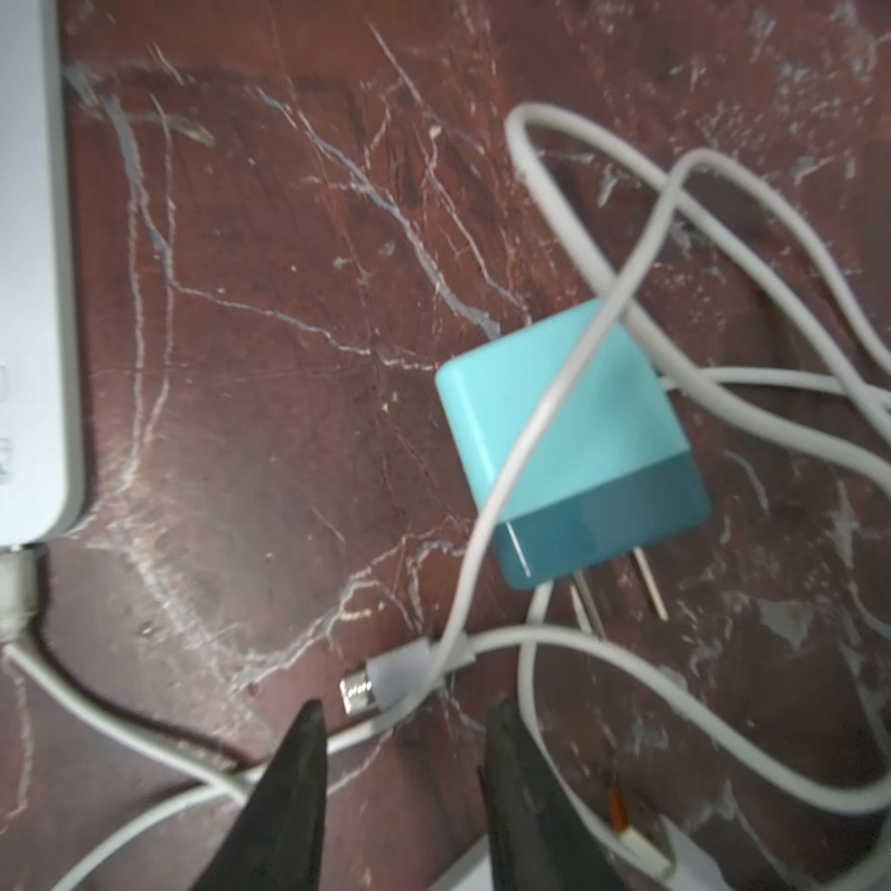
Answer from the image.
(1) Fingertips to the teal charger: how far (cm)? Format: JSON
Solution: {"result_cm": 5.7}
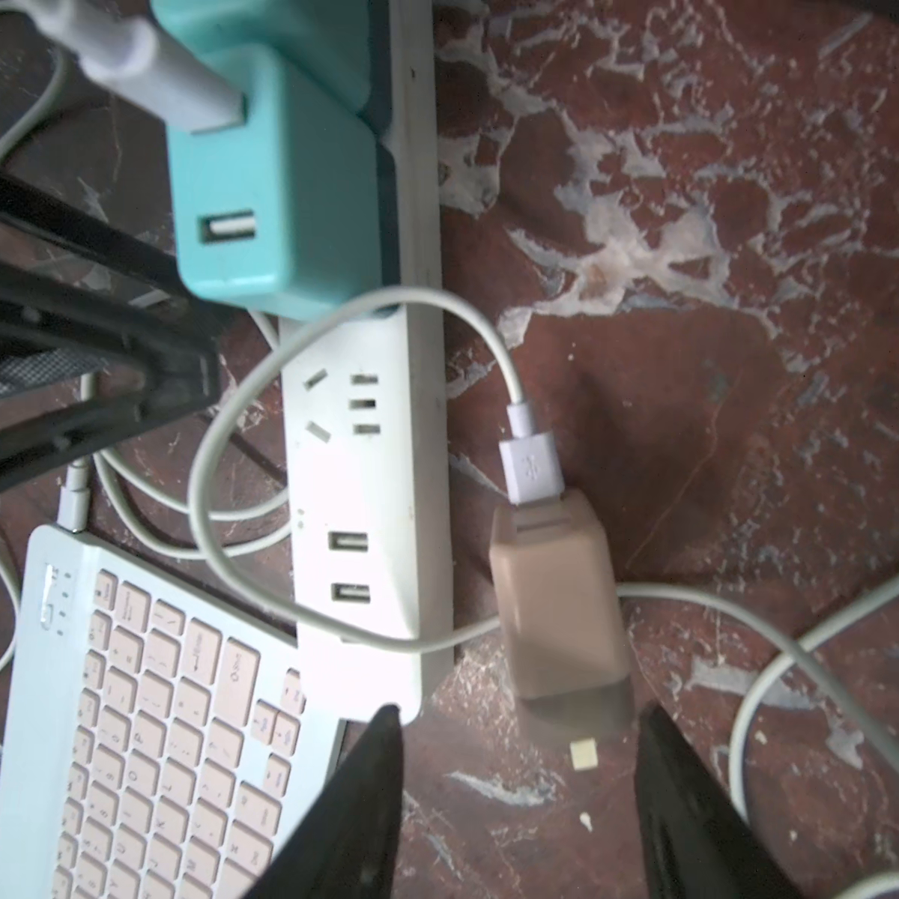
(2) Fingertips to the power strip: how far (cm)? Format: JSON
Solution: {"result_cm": 8.0}
